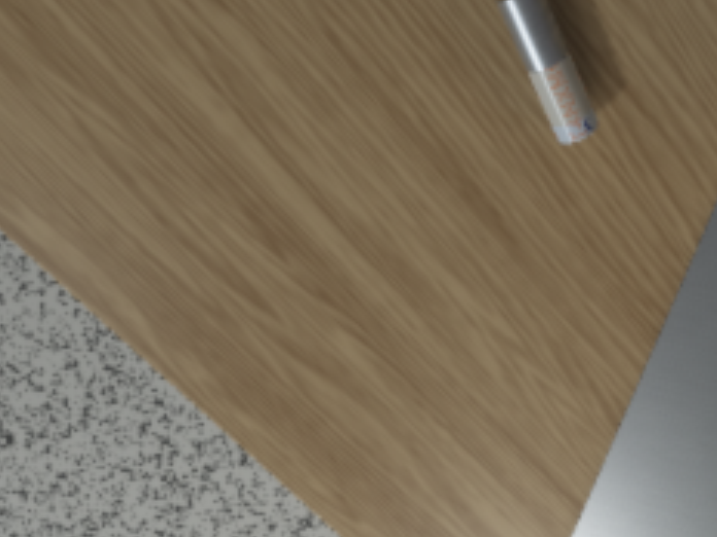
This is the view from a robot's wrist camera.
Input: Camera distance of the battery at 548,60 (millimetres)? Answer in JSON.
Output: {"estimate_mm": 338}
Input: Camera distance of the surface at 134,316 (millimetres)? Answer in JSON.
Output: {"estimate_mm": 411}
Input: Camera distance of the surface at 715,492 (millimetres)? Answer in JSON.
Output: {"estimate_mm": 425}
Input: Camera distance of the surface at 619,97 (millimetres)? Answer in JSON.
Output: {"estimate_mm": 356}
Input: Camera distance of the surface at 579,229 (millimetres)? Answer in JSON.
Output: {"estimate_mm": 379}
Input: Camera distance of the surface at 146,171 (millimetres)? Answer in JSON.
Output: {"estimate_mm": 384}
